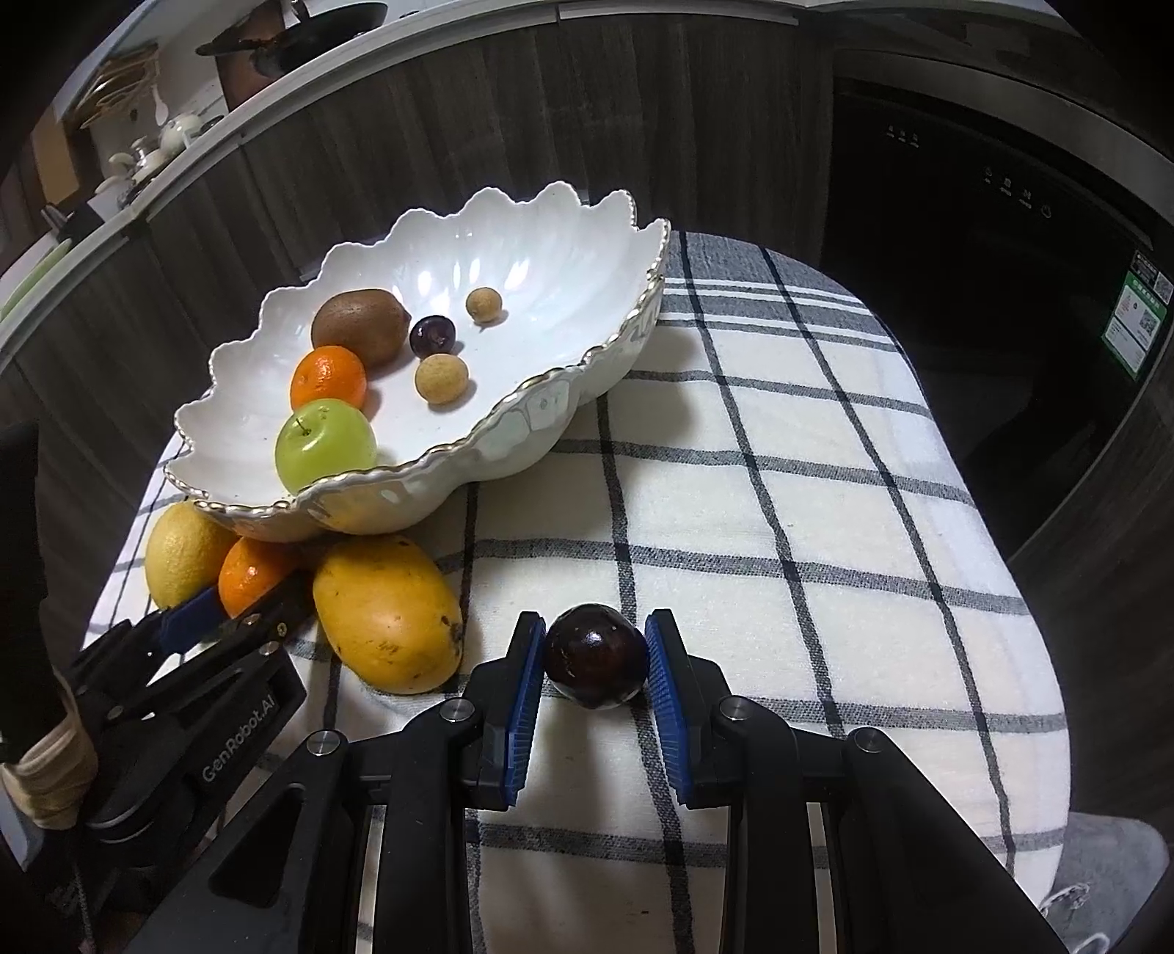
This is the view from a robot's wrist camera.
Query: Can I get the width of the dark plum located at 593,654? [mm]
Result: Somewhere near 28 mm.
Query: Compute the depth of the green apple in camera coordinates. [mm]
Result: Looks like 161 mm.
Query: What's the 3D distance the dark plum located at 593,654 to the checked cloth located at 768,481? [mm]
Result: Just about 110 mm.
